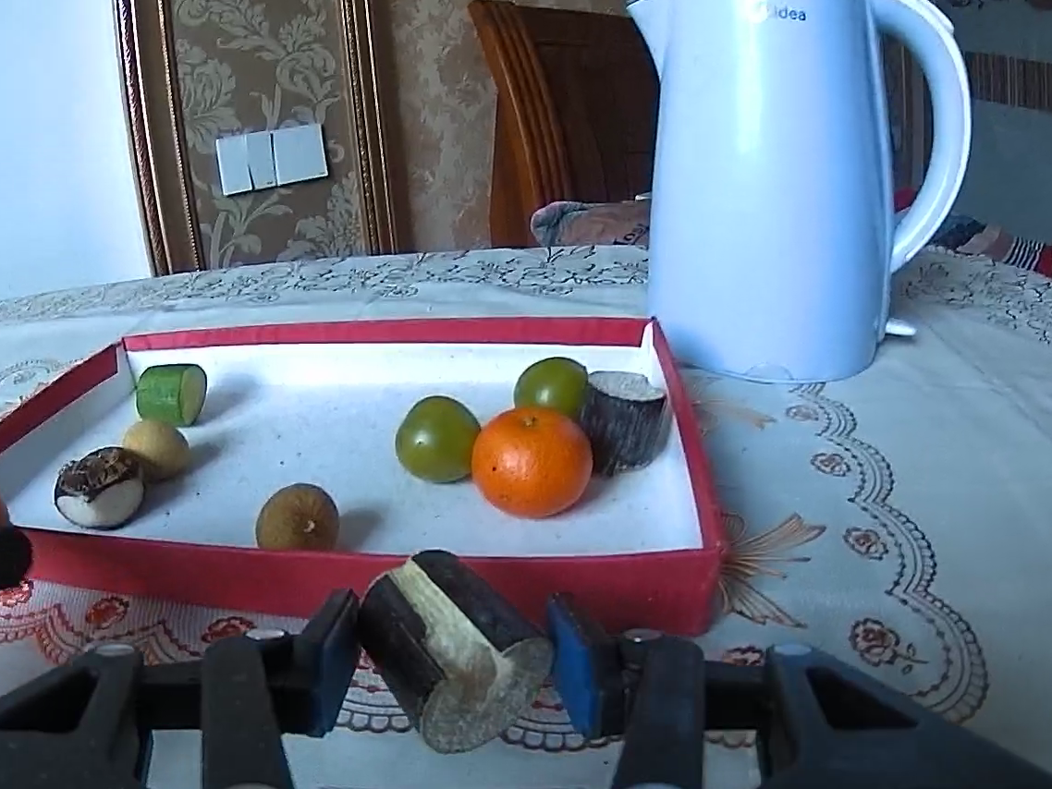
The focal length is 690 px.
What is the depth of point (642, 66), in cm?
127.4
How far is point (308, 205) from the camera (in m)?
1.043
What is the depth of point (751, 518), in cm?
23.6
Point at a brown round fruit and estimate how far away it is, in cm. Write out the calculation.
Location: (299, 516)
Edges: (258, 516), (338, 516)
Size in pixels = 338 - 258 = 80 px
Real size ≈ 2.8 cm
Depth = focal length * real size / size in pixels = 690 * 2.8 / 80 = 24.1 cm
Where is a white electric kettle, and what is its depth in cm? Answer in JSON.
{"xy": [777, 242], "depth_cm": 32.1}
